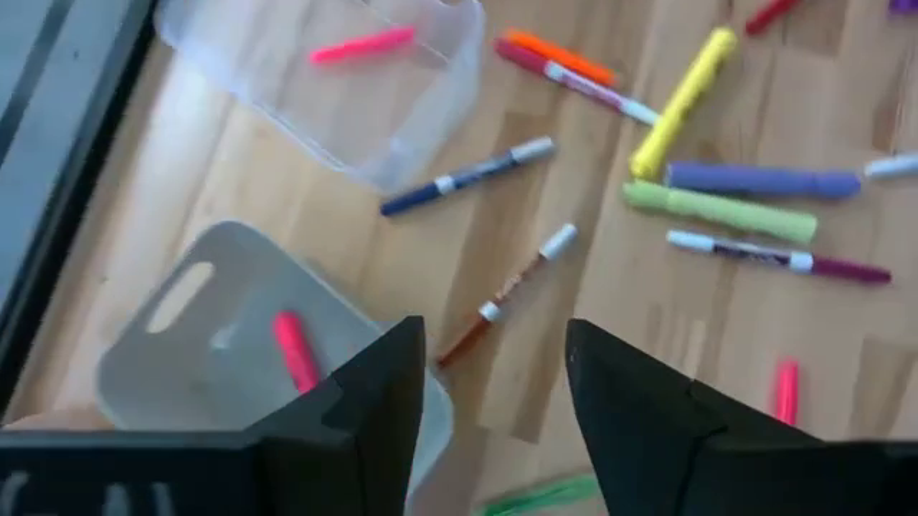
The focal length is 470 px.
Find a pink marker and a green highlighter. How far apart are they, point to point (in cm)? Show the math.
Pink marker: pixel (377, 43), depth ≈ 37.2 cm
Green highlighter: pixel (789, 224), depth ≈ 30.1 cm
Gap across the image ≈ 31.9 cm
Depth gap = 37.2 − 30.1 = 7.1 cm
Straight-line distance = √(gap across the image² + depth gap²) = √(31.9² + 7.1²) = 32.7 cm
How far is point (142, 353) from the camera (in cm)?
29.5
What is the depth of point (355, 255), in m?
0.35
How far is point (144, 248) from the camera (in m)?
0.38
